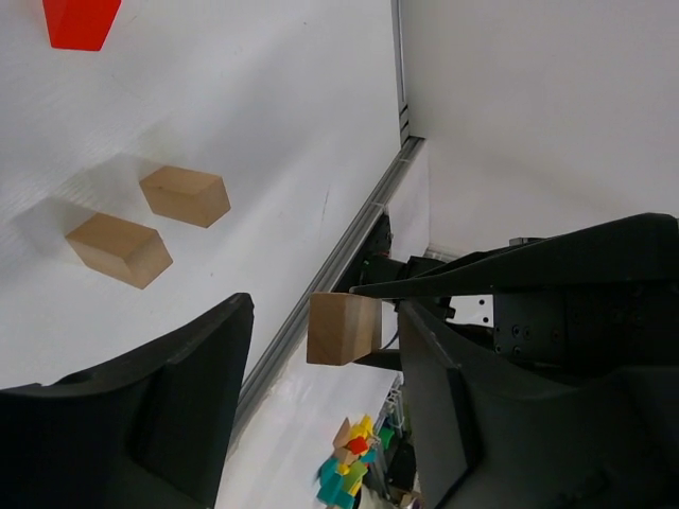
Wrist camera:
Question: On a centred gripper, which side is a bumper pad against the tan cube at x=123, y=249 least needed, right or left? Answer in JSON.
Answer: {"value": "right"}

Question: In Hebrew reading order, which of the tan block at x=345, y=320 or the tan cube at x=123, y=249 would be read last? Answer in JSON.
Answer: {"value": "the tan cube"}

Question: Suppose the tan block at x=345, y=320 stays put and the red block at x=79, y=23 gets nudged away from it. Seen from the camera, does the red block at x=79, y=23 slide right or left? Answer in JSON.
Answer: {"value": "left"}

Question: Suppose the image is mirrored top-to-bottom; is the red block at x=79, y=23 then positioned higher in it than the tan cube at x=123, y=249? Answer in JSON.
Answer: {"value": "no"}

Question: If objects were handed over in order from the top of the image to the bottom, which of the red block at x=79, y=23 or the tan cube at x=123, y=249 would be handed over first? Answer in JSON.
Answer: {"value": "the red block"}

